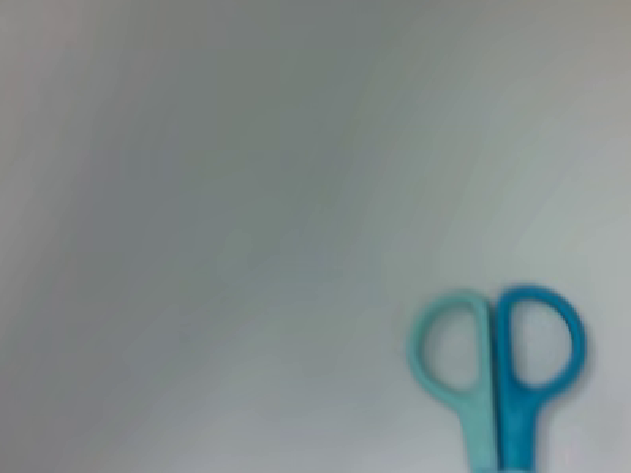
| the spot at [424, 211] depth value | 0.291 m |
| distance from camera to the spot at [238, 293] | 0.303 m |
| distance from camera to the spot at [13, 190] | 0.332 m |
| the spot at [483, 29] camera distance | 0.296 m |
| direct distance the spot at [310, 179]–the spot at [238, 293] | 0.042 m |
